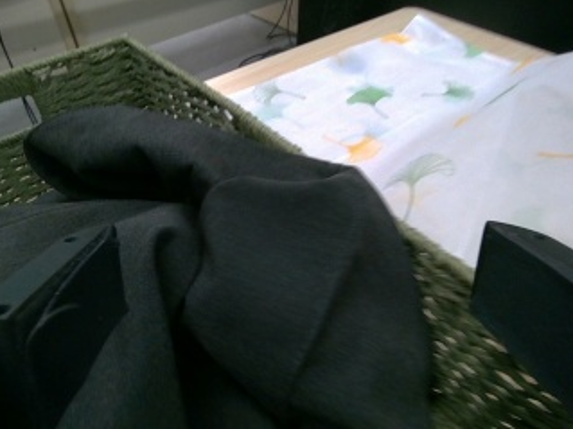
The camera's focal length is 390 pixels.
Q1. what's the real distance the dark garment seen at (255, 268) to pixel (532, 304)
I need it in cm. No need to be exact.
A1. 8

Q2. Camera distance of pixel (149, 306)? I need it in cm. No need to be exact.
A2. 13

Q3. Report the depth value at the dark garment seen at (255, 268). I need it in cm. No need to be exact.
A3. 14

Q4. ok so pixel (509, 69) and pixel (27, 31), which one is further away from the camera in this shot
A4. pixel (27, 31)

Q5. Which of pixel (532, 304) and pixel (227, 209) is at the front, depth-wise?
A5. pixel (532, 304)

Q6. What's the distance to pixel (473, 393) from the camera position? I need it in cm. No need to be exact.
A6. 19

